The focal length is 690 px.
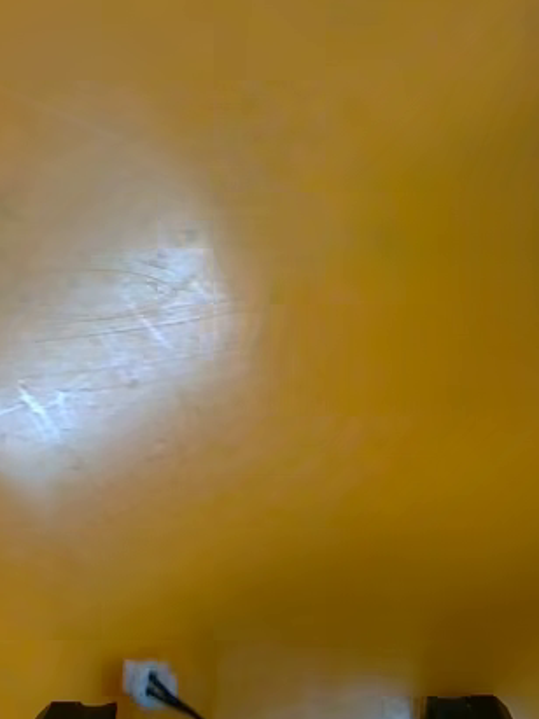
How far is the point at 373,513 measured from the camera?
9.4 centimetres

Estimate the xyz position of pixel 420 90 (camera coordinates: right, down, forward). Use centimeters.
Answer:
(1.8, -3.3, 8.5)

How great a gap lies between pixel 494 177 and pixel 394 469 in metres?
0.040

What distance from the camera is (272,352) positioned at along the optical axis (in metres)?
0.093

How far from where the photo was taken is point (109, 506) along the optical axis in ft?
0.329

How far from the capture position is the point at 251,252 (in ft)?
0.298

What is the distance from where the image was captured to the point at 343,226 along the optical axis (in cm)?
8.9

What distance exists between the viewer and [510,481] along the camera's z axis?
9.1 cm

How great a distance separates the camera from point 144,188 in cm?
9.2

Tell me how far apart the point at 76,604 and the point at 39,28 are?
0.081 m

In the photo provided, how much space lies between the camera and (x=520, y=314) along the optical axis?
0.285 ft

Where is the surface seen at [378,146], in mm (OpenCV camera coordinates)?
(14, -26, 86)

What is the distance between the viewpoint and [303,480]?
95mm

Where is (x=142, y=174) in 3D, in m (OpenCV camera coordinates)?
(-0.017, -0.024, 0.091)

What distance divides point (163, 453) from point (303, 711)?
0.147 ft

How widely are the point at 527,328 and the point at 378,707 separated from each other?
6.0cm

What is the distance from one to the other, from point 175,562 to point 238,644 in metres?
0.016
